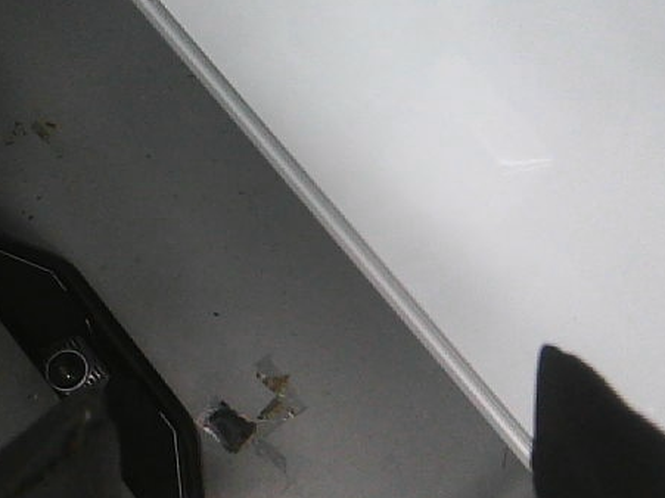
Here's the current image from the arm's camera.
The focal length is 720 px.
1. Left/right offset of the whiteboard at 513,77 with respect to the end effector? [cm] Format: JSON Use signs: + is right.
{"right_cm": 8.3}
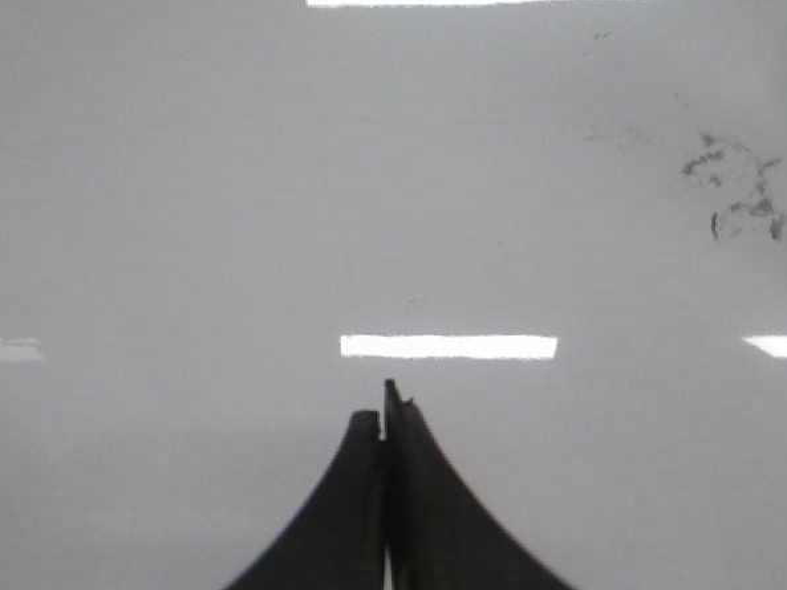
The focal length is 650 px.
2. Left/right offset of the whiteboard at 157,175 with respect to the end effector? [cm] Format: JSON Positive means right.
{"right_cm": -12.3}
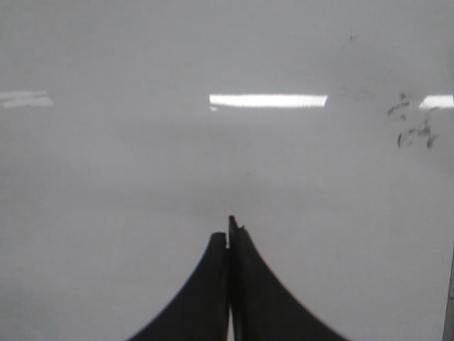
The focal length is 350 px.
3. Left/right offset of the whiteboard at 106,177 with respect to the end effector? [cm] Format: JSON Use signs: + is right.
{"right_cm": -13.3}
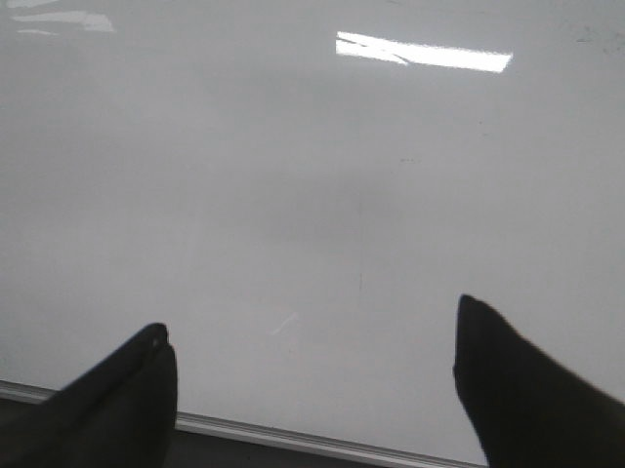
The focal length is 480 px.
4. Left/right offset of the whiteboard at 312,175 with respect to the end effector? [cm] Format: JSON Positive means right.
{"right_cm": -0.2}
